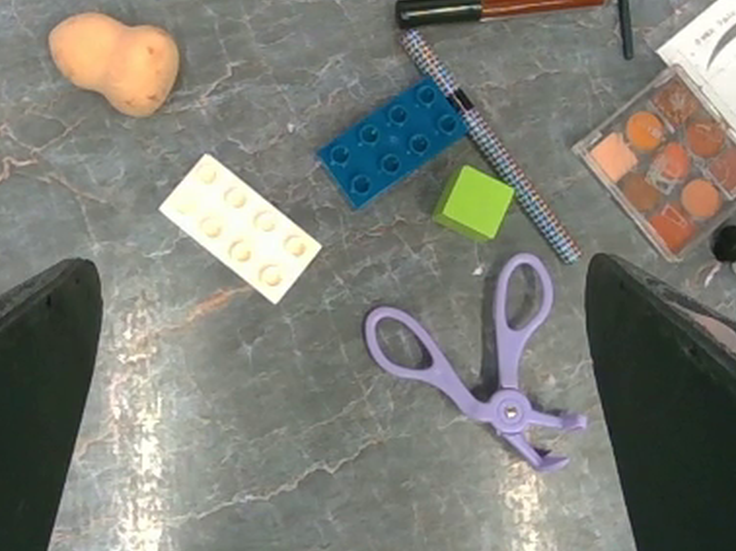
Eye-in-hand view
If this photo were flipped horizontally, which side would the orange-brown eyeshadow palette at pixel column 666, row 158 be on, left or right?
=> left
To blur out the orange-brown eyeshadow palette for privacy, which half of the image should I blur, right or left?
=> right
